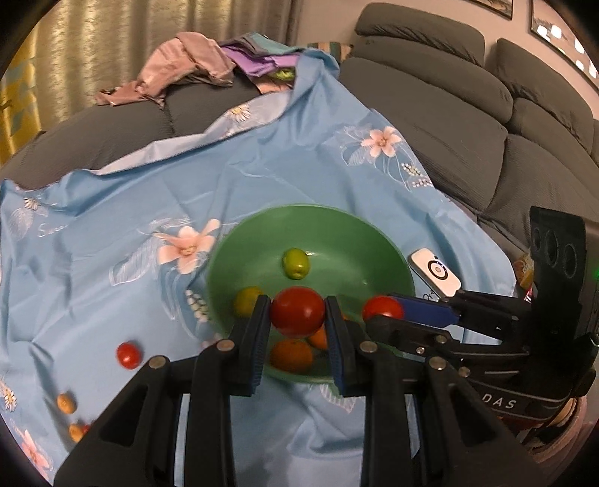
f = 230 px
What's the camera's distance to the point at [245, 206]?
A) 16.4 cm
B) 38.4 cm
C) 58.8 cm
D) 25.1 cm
B
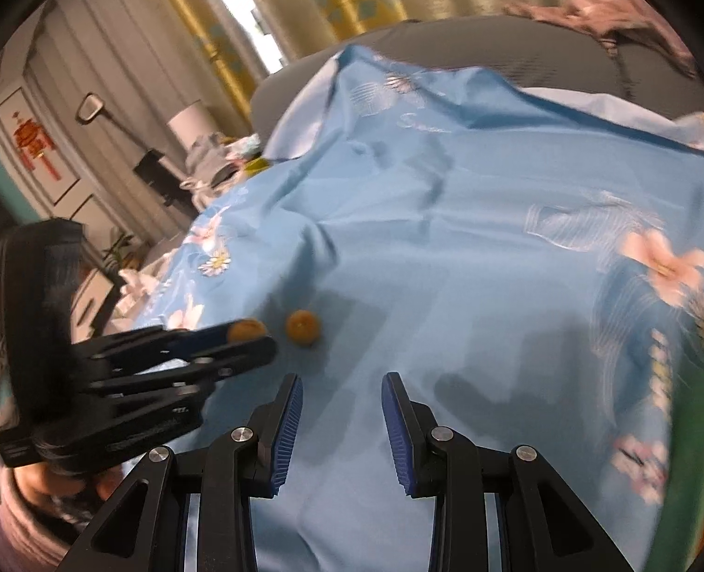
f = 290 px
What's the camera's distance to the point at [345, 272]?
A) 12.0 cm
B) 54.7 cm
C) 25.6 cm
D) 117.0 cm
C
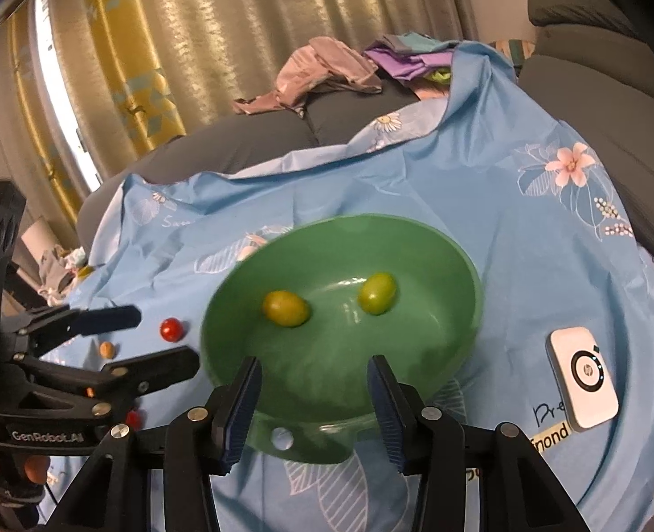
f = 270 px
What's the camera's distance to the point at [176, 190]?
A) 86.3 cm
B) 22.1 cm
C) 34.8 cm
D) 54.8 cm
D
